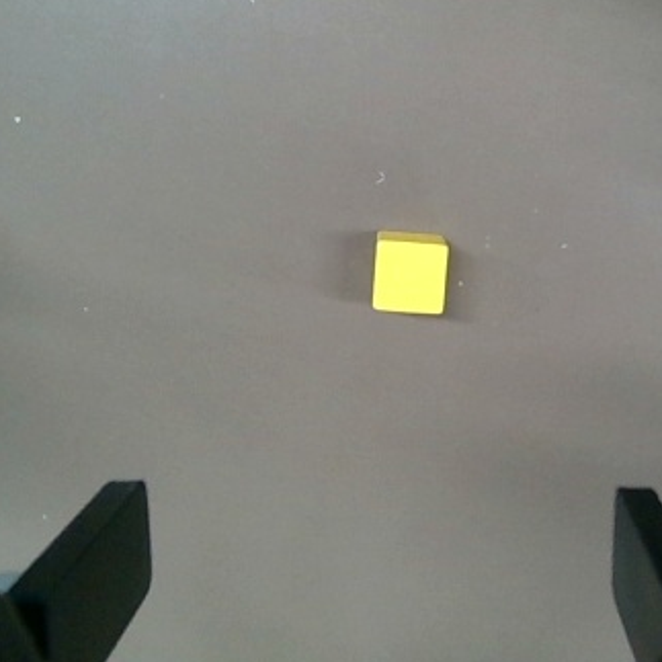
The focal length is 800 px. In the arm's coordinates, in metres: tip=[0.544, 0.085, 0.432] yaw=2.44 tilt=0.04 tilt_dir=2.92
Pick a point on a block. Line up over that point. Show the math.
Block: at (408, 275)
Going straight down, the gripper lands at: (401, 250)
Error right in the picture ≈ 0.004 m
Error up in the picture ≈ -0.017 m
Picture right, in the arm's axes = (cos(yaw), sin(yaw)) = (cos(2.44), sin(2.44)) = (-0.764, 0.645)
Picture up, in the arm's axes = (-sin(yaw), cos(yaw)) = (-0.645, -0.764)
Move = error right * picture right + error up * picture up = 0.004 * (-0.764, 0.645) + (-0.017) * (-0.645, -0.764) = (0.008, 0.016) m
Goal = tip + move = (0.544, 0.085) + (0.008, 0.016) = (0.552, 0.101) m
Distance to move = sqrt(0.008^2 + 0.016^2) = 0.018 m
Lined up to begin with (within 0.02 m)? 0.018 < 0.02, so yes
